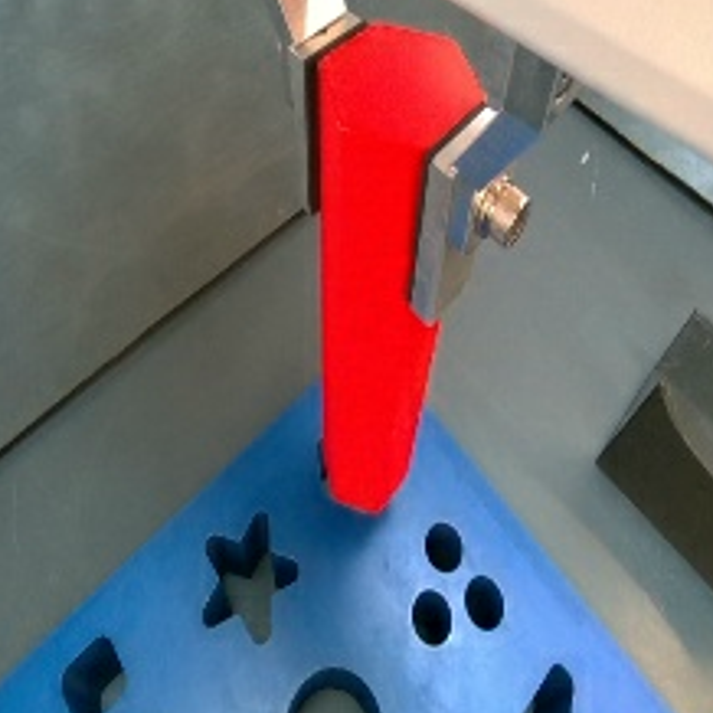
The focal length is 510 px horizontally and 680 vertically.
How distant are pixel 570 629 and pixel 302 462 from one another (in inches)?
5.55

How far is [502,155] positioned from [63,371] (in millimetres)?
304

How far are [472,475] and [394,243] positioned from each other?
0.164m

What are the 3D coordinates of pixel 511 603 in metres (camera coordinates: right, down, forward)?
(0.073, 0.087, 0.244)

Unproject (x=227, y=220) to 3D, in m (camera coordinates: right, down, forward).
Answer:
(-0.094, -0.075, 0.371)

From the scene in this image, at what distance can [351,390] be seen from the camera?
6.92 inches

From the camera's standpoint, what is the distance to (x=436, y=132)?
115 millimetres

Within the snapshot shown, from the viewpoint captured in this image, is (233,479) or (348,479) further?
(233,479)

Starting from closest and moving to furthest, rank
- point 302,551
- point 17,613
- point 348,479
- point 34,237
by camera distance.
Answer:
point 348,479, point 302,551, point 17,613, point 34,237

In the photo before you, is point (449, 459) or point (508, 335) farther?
point (508, 335)

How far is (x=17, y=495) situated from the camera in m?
0.298

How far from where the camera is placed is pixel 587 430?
0.344 meters

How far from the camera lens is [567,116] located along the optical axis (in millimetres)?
483

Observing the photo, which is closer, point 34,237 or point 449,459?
point 449,459

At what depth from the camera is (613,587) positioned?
301 millimetres

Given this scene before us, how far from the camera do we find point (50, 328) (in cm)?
31.1

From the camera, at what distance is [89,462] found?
0.310 metres

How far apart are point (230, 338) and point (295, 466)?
0.116m

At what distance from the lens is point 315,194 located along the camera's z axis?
0.142 m

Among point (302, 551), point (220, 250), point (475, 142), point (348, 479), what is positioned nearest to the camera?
point (475, 142)

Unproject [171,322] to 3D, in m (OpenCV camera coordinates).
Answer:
(-0.129, -0.018, 0.356)

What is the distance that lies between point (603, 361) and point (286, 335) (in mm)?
227

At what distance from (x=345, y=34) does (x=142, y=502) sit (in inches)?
9.76
